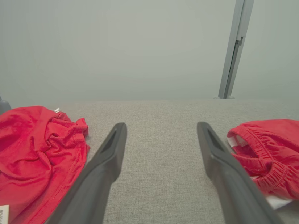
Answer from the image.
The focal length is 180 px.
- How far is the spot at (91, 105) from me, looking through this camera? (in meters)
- The camera is 0.484 m from the spot at (91, 105).
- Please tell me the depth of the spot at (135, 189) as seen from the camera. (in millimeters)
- It's 245 mm away.
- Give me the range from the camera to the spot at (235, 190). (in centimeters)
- Close to 6.0 cm.
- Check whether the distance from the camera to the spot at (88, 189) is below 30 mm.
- No
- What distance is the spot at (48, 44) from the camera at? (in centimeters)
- Approximately 70.6 cm.
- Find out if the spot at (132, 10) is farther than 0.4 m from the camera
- Yes
